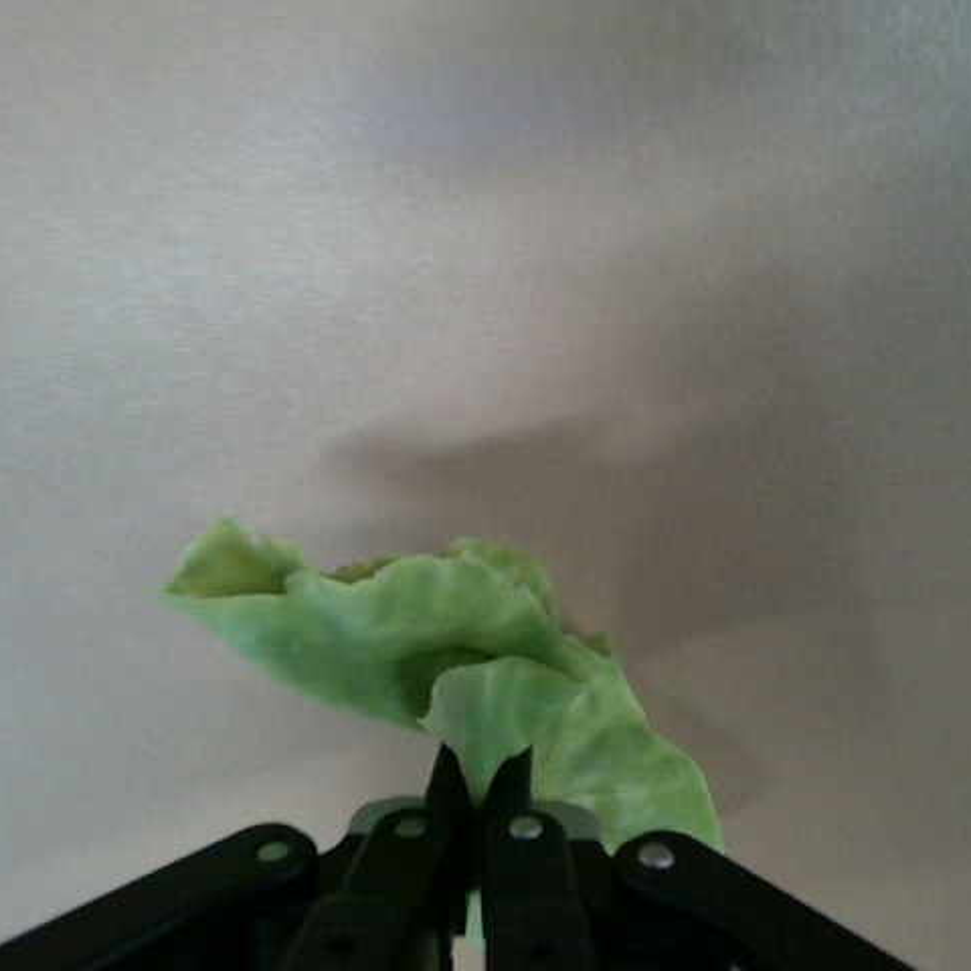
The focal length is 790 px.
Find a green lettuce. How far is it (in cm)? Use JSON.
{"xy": [452, 646], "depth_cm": 13.5}
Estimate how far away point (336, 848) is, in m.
0.120
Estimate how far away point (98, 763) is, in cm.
21.1
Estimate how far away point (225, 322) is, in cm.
16.6
